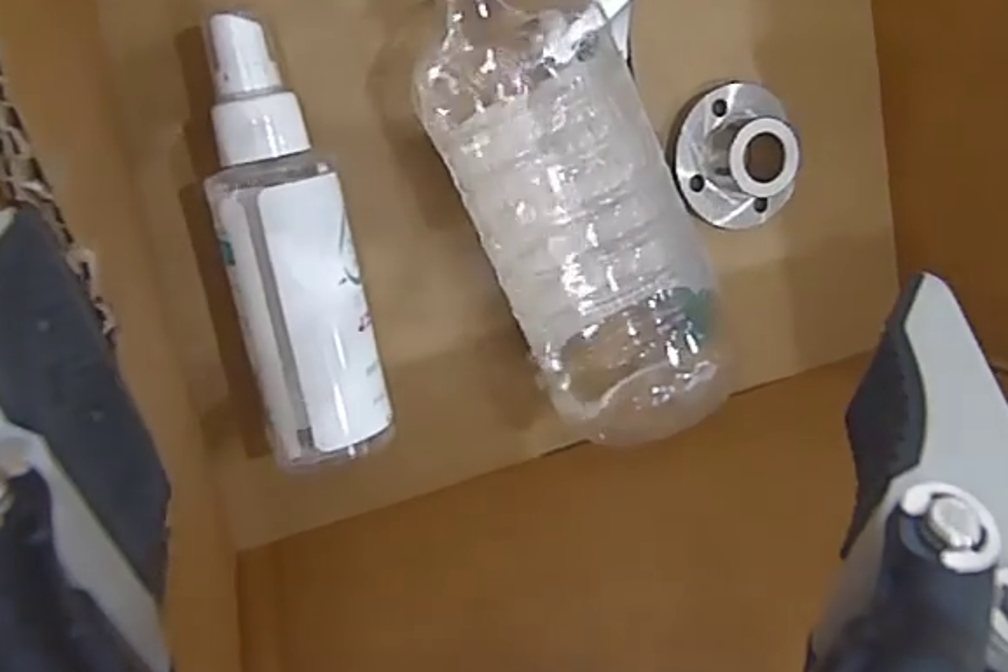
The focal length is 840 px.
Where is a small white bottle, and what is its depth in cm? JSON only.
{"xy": [278, 198], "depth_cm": 23.7}
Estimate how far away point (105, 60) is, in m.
0.24
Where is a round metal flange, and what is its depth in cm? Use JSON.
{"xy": [736, 154], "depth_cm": 29.9}
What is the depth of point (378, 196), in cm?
27.5
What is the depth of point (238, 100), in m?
0.23
